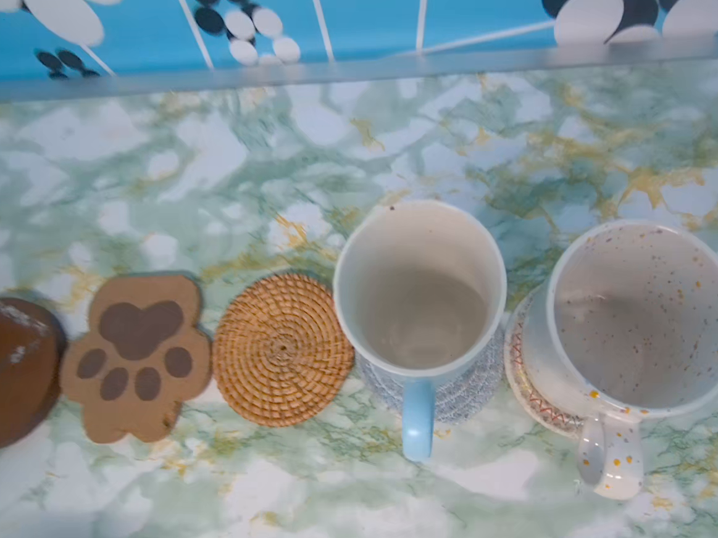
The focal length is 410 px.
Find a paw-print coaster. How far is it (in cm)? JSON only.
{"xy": [136, 359], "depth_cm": 31.1}
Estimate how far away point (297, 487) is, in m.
0.29
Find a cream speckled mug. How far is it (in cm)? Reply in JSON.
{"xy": [643, 314], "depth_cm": 26.5}
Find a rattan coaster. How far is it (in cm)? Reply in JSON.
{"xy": [284, 350], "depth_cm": 30.4}
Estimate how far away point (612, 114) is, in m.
0.33
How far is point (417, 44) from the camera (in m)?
0.38
